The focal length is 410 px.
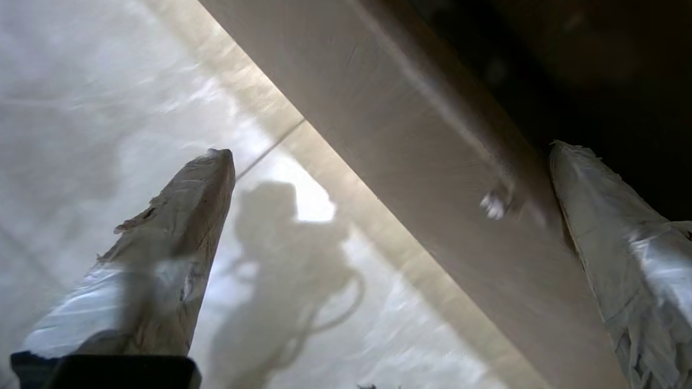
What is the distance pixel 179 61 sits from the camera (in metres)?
0.500

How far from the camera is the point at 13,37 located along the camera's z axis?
1.606 feet

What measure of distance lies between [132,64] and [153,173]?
135mm

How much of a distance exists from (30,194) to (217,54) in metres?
0.288

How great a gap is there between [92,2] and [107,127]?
149 millimetres

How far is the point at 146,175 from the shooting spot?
51.0 cm

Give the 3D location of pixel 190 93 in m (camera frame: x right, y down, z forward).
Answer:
(-0.192, -0.125, 0.504)

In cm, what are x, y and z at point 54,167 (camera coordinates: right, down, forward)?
(-35.9, -3.3, 50.6)

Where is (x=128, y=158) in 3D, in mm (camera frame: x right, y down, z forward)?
(-268, -45, 508)

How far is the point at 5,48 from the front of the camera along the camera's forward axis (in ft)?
1.609

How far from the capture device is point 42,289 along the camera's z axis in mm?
517

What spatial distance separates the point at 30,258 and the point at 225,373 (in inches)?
11.11

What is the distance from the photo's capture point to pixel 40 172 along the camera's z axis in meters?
0.506

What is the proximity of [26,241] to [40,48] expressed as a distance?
23.7 centimetres

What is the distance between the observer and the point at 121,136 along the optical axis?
505 millimetres

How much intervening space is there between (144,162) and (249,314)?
23.1 centimetres

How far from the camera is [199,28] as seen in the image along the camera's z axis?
0.501 m

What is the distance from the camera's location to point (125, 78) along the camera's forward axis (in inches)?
19.61
